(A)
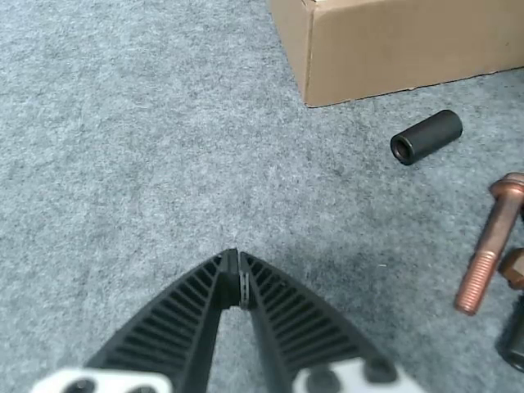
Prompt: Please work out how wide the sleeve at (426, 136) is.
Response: Just about 1.7 centimetres.

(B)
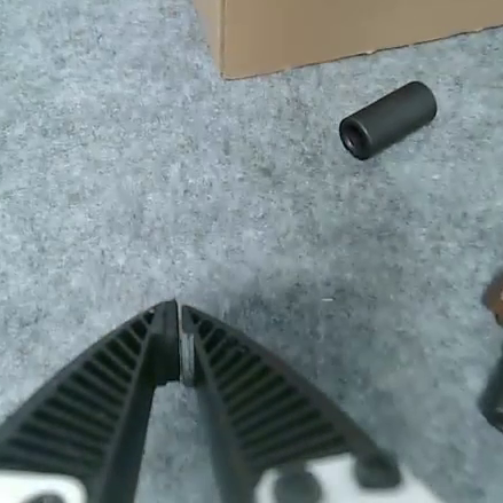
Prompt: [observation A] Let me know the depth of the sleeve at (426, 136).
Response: The camera is 19.5 centimetres from the sleeve at (426, 136).

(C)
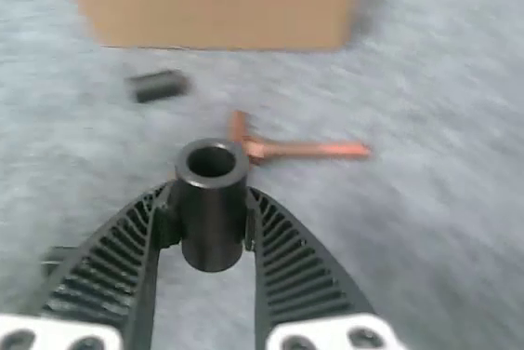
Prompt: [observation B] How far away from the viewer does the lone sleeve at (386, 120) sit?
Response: I'd say 19.6 centimetres.

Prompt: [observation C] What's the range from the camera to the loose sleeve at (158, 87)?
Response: The camera is 28.6 centimetres from the loose sleeve at (158, 87).

